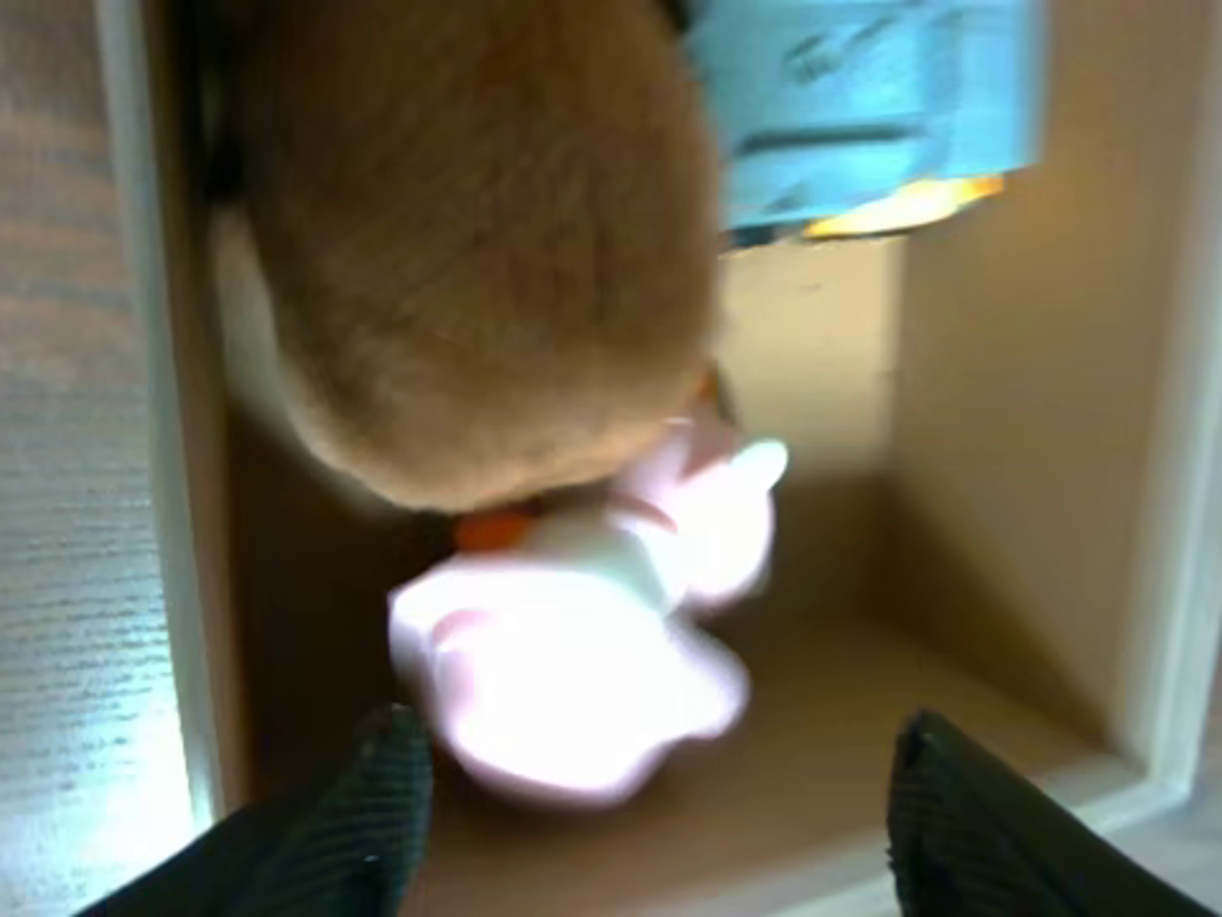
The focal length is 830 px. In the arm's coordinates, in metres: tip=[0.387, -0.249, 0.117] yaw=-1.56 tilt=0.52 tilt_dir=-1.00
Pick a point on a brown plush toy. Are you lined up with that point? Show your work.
Brown plush toy: pixel (487, 255)
Going straight down, the gripper lands at: (494, 593)
Gap right in the picture ≈ -0.004 m
Gap up in the picture ≈ 0.057 m
Picture right, in the arm's axes = (cos(yaw), sin(yaw)) = (cos(-1.56), sin(-1.56)) = (0.011, -1.000)
Picture up, in the arm's axes = (-sin(yaw), cos(yaw)) = (1.000, 0.011)
Move = gap right × picture right + gap up × picture up = -0.004 × (0.011, -1.000) + 0.057 × (1.000, 0.011) = (0.057, 0.005) m
Goal = tip + move = (0.387, -0.249) + (0.057, 0.005) = (0.444, -0.244) m
Length of the move = √(0.057² + 0.005²) = 0.057 m
Lined up (within 0.02 m)? 0.057 ≥ 0.02, so no
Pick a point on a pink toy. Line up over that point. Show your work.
Pink toy: pixel (584, 635)
Going straight down, the gripper lands at: (494, 593)
Gap right in the picture ≈ 0.016 m
Gap up in the picture ≈ -0.009 m
Picture right, in the arm's axes = (cos(yaw), sin(yaw)) = (cos(-1.56), sin(-1.56)) = (0.011, -1.000)
Picture up, in the arm's axes = (-sin(yaw), cos(yaw)) = (1.000, 0.011)
Move = gap right × picture right + gap up × picture up = 0.016 × (0.011, -1.000) + (-0.009) × (1.000, 0.011) = (-0.009, -0.016) m
Goal = tip + move = (0.387, -0.249) + (-0.009, -0.016) = (0.378, -0.265) m
Length of the move = √((-0.009)² + (-0.016)²) = 0.018 m
Lined up before moving (within 0.02 m)? 0.018 < 0.02, so yes
